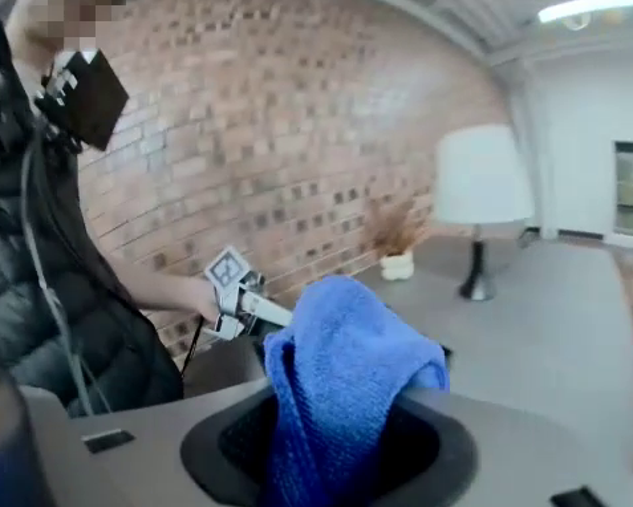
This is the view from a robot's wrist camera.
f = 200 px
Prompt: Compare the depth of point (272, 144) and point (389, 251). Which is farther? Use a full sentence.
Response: Comparing point (272, 144) with point (389, 251), the object at greater depth is point (272, 144).

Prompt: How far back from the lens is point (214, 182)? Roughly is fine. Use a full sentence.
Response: The range from the camera to point (214, 182) is 62 cm.

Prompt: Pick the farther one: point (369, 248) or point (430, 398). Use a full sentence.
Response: As for point (369, 248) and point (430, 398), the farther away is point (369, 248).

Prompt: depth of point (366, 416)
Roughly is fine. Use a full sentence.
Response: The camera sees point (366, 416) at a depth of 6 cm.

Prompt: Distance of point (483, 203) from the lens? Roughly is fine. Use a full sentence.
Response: Measured from the camera, point (483, 203) is 29 cm away.

